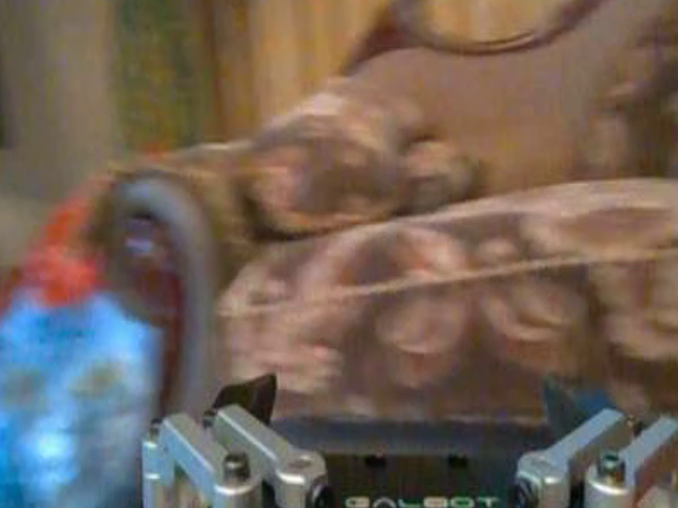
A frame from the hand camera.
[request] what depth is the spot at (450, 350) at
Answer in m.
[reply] 0.830
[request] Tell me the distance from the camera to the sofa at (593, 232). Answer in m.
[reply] 0.771
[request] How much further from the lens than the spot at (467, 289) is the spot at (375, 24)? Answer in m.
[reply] 0.989
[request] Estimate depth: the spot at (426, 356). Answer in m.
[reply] 0.847
